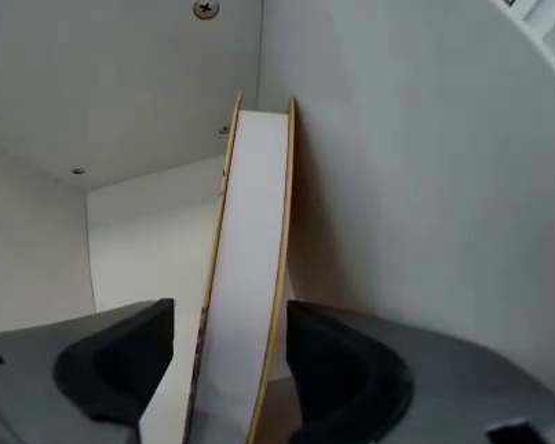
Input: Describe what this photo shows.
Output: A tall, slim object with a white middle and tan edges, much like a book seen edge-on, leans upright between pale panels. Two dark gripper fingers reach in from the bottom, one on either side of it. Several screws are visible in the panel at the top left.
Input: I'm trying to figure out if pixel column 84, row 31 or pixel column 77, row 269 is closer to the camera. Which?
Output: pixel column 84, row 31
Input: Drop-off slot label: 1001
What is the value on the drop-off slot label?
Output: 1001
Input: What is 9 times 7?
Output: 63
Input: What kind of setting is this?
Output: Inside a white shelf or cabinet
